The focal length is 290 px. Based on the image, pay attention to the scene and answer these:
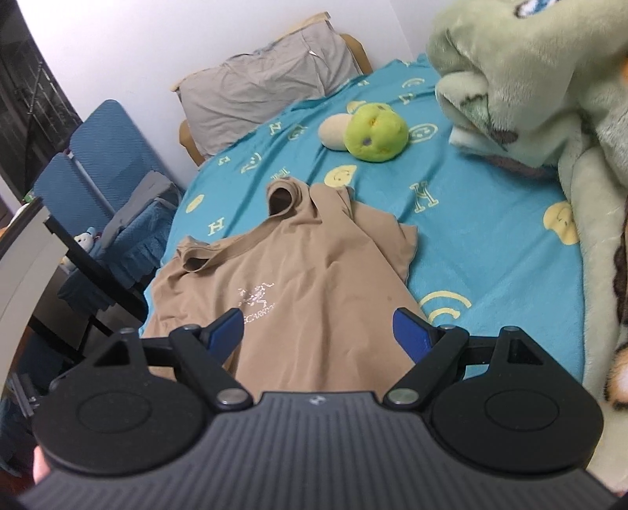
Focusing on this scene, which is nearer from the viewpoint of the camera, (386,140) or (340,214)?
(340,214)

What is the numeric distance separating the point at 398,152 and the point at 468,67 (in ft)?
0.76

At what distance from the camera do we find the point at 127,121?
1073 mm

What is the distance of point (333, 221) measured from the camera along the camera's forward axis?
361mm

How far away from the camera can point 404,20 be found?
969mm

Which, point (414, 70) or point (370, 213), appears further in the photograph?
point (414, 70)

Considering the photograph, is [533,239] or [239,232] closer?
[533,239]

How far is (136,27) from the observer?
0.81m

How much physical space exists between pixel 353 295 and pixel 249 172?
0.52m

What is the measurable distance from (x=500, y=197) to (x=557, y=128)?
14.1cm

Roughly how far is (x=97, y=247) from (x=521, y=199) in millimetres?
1426

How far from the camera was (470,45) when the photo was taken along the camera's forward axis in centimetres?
23.7

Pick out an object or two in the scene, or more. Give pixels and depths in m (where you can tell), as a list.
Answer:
- pale green fleece blanket (550, 79)
- turquoise bed sheet (491, 235): 0.308 m
- tan T-shirt (314, 271): 0.344 m
- grey pillow (267, 82): 0.925 m

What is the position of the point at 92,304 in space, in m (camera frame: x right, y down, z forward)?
(-1.111, 0.293, 1.089)

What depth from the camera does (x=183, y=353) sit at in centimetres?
7.4

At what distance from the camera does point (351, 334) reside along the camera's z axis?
275 millimetres

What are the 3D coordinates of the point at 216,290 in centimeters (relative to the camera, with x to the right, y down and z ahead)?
(-14.4, 6.5, 39.0)

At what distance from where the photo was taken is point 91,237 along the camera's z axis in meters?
1.15
